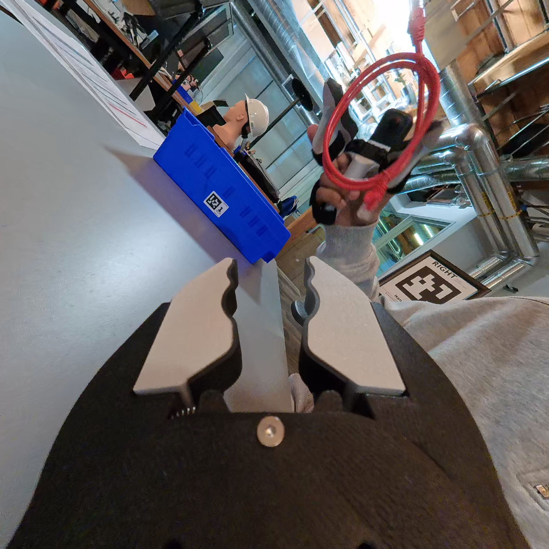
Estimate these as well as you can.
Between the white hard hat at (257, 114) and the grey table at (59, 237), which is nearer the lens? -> grey table
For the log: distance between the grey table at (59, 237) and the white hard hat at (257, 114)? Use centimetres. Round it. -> 179
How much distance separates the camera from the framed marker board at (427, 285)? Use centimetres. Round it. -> 87
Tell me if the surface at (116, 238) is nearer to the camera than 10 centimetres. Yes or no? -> No
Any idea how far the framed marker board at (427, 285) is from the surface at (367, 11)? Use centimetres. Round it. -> 433
